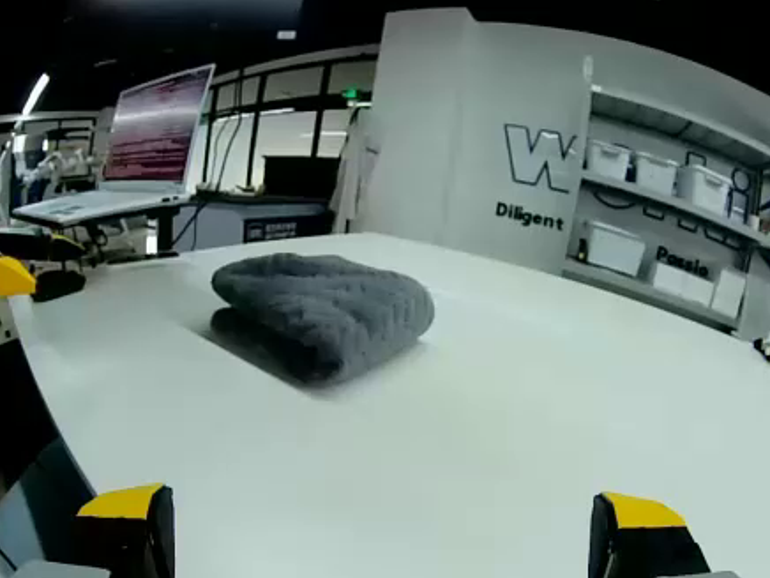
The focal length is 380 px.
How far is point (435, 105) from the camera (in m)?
2.596
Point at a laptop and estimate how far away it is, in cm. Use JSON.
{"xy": [154, 114], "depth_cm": 56.8}
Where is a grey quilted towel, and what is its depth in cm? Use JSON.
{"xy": [327, 317], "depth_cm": 31.0}
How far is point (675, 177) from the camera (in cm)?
160.3
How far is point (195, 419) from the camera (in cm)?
24.4
